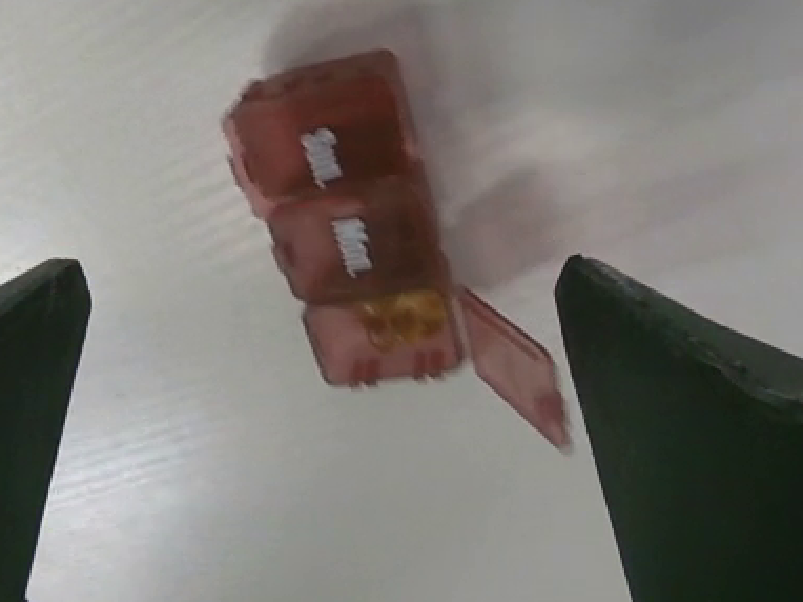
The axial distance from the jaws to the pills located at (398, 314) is 24mm.
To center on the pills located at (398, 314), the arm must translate right.
